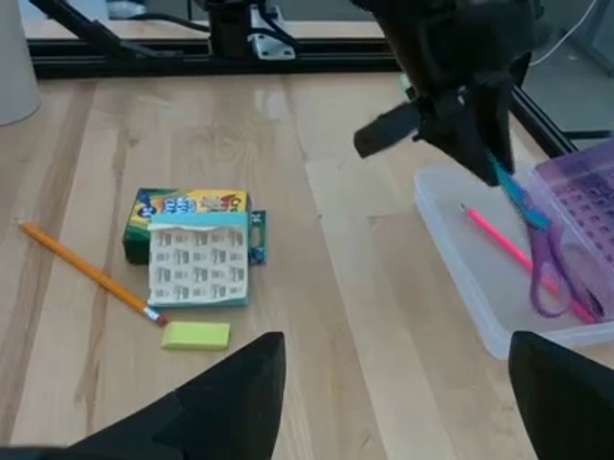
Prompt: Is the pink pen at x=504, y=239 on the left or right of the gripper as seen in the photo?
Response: right

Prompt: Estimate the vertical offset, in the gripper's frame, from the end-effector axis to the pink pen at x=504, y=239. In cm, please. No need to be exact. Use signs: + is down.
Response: 8

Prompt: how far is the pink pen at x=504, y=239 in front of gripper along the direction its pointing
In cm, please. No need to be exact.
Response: 34

